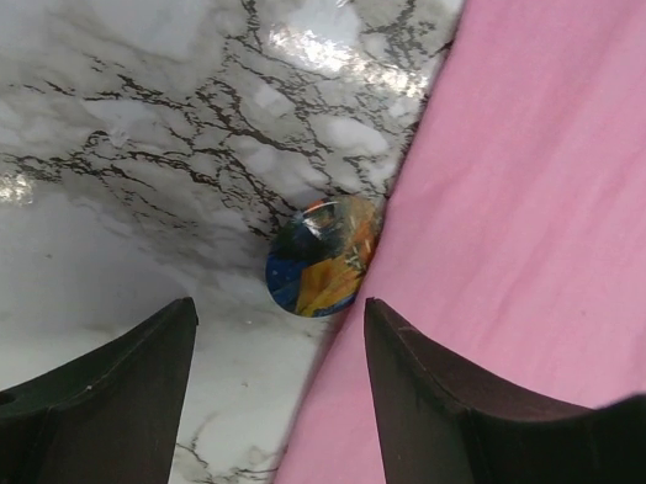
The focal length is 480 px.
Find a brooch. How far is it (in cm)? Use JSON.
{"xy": [324, 258], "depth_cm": 15.2}
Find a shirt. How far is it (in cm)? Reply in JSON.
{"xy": [541, 193], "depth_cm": 17.6}
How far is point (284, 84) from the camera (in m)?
0.132
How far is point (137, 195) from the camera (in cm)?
13.3
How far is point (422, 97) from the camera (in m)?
0.146
